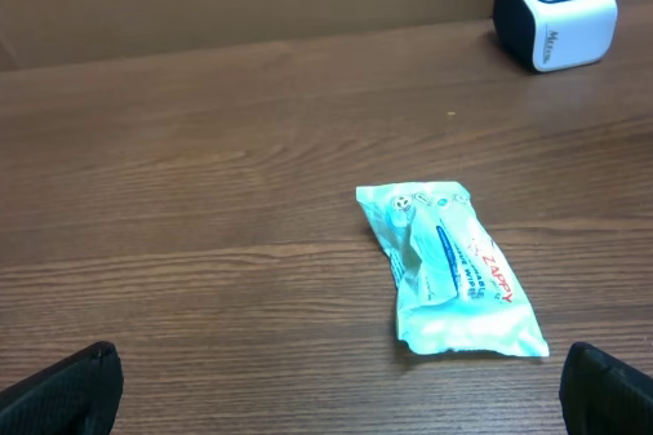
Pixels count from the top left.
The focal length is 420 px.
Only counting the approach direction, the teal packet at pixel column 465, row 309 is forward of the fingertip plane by 118 millimeters.
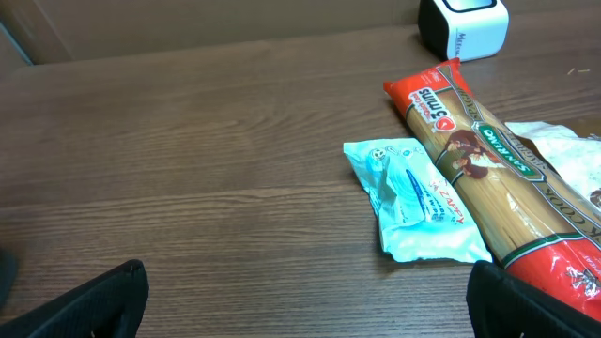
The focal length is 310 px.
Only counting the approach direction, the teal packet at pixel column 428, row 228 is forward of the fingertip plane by 120 millimeters.
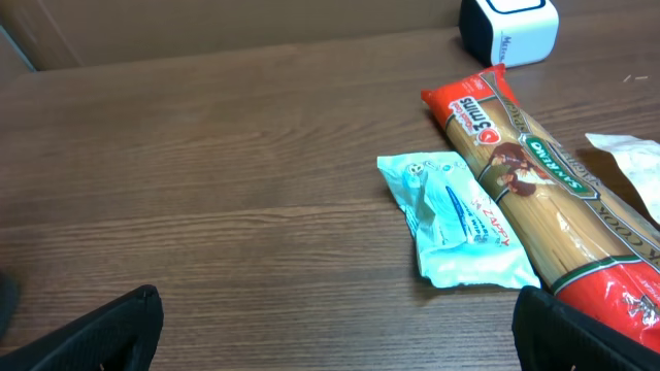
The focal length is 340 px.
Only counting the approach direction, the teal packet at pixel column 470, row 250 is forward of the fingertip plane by 120 millimeters.
